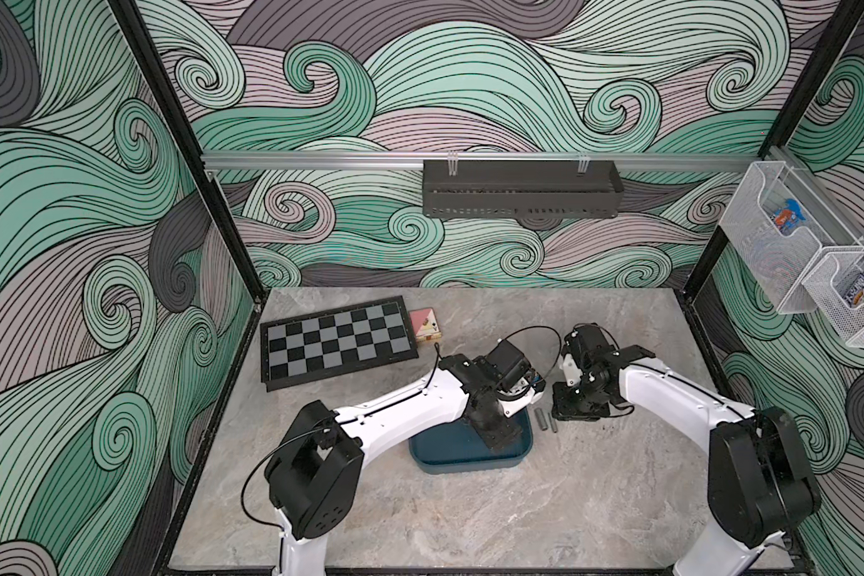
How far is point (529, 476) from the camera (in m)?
0.908
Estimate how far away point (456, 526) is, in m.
0.845
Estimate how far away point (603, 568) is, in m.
0.807
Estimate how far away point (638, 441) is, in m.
0.957
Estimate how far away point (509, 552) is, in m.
0.816
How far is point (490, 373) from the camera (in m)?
0.688
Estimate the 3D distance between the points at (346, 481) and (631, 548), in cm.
60.4
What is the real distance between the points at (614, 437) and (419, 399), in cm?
56.9
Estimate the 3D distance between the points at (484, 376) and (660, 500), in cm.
49.7
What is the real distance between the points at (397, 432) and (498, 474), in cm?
44.0
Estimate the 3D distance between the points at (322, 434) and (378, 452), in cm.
6.9
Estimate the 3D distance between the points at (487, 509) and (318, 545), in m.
0.385
